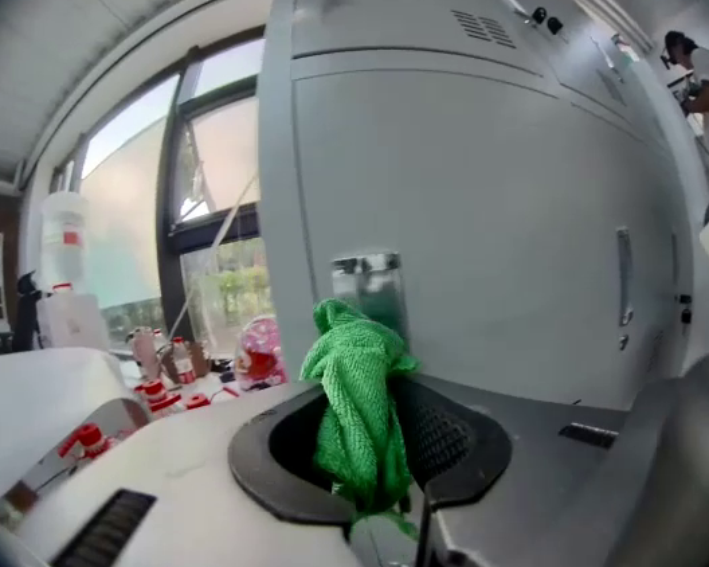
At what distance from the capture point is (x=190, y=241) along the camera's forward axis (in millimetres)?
871

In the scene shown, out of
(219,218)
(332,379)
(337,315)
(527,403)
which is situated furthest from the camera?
(219,218)

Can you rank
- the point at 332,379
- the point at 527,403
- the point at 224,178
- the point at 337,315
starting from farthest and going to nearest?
the point at 224,178 > the point at 337,315 > the point at 332,379 > the point at 527,403

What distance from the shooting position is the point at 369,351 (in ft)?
0.31

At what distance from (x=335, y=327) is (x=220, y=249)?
106.5cm

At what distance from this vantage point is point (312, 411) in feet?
0.25

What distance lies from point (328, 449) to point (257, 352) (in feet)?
2.17

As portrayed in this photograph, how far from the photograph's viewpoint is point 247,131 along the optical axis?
2.893 ft

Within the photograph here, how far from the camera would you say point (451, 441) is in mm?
59

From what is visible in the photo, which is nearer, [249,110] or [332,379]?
[332,379]

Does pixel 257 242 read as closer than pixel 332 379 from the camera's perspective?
No

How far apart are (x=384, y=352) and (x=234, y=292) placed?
1060 millimetres

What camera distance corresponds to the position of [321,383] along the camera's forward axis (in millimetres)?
89

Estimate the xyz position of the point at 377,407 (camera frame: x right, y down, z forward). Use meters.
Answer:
(0.010, 0.056, 0.084)

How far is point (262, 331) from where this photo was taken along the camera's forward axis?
25.93 inches

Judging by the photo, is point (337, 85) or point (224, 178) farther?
point (224, 178)

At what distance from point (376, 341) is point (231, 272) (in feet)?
3.45

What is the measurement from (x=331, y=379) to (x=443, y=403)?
0.05 metres

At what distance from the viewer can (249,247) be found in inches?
35.81

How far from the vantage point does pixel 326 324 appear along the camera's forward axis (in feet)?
0.38

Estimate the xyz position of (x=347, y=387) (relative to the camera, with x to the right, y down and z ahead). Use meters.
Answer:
(-0.003, 0.047, 0.087)

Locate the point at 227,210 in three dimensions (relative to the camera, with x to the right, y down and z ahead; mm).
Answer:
(-583, -330, 812)
